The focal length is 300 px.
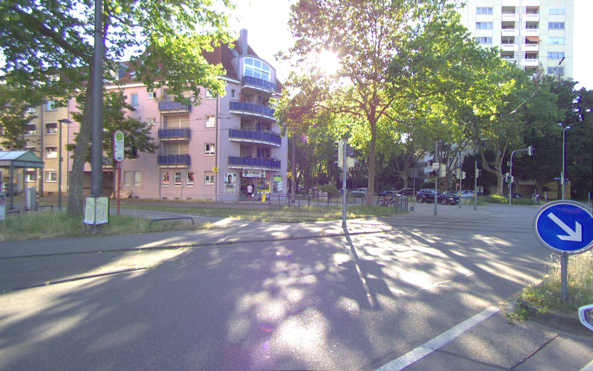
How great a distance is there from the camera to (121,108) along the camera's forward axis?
3379 cm

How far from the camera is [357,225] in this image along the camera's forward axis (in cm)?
1229

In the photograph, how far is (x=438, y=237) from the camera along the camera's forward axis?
9.93 metres

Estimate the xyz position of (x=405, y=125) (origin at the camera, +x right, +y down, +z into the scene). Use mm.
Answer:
(7651, -4278, 21701)

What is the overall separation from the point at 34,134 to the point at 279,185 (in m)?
30.7

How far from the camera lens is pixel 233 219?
13.9 m

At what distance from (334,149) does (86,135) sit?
10.2 meters

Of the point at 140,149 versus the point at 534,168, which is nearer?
the point at 140,149

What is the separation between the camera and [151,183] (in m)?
32.7

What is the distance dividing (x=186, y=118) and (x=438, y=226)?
27858 mm

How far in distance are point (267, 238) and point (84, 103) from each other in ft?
31.2

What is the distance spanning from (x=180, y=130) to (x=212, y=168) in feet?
17.5

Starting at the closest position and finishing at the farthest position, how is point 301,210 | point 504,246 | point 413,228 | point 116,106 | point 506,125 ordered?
point 504,246 < point 413,228 < point 301,210 < point 116,106 < point 506,125

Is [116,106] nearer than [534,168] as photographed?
Yes

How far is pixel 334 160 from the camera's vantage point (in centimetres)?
1277

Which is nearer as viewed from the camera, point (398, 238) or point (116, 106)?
point (398, 238)

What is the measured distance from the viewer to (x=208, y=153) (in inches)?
1214

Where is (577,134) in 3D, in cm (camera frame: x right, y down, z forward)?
(4068, -753, 4437)

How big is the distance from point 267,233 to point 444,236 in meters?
5.83

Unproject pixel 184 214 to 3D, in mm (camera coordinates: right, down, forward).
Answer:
(-5439, 1229, 14430)

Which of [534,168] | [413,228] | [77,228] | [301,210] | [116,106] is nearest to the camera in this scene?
[77,228]

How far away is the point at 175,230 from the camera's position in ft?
34.7

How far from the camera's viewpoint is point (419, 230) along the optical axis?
1138 cm
